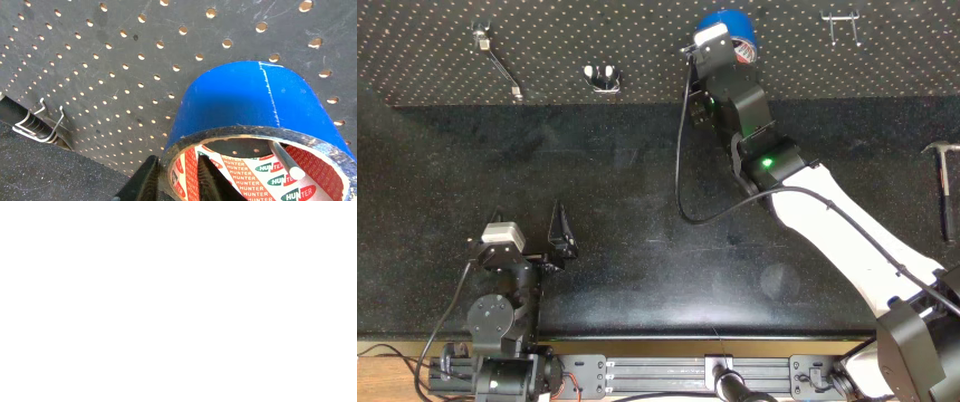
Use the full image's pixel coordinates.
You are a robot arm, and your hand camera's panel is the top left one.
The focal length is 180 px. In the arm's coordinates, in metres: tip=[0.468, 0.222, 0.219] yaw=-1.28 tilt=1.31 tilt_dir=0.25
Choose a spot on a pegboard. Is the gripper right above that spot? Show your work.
Pegboard: at (112, 62)
Where the gripper would land: (179, 156)
Offset right in the image ~ -0.059 m
Offset up in the image ~ 0.079 m
Image right, in the arm's axes = (cos(yaw), sin(yaw)) = (cos(-1.28), sin(-1.28)) = (0.287, -0.958)
Image up, in the arm's axes = (-sin(yaw), cos(yaw)) = (0.958, 0.287)
Move = offset right * image right + offset up * image up = -0.059 * (0.287, -0.958) + 0.079 * (0.958, 0.287) = (0.059, 0.079) m
New position = tip + move = (0.468, 0.222) + (0.059, 0.079) = (0.527, 0.301) m
Distance to move = sqrt(0.059**2 + 0.079**2) = 0.099 m
Lined up (within 0.02 m)? 0.099 >= 0.02, so no
